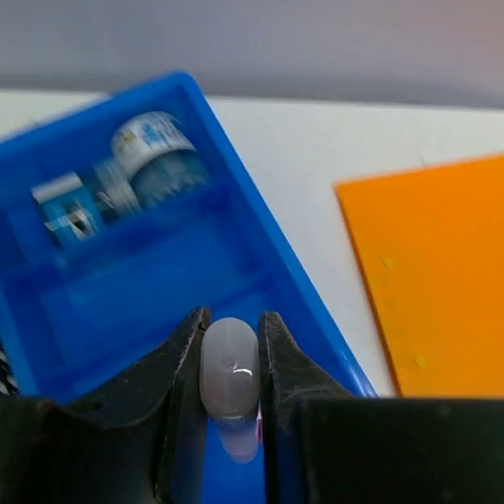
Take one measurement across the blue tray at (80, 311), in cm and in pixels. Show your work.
True size ≈ 19.9 cm
Opposite edges: (3, 343), (280, 229)
Size in the image = √((280 − 3)² + (343 − 229)²) = 300 px
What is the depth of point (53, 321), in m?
0.37
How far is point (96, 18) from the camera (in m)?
0.38
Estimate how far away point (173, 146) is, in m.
0.38
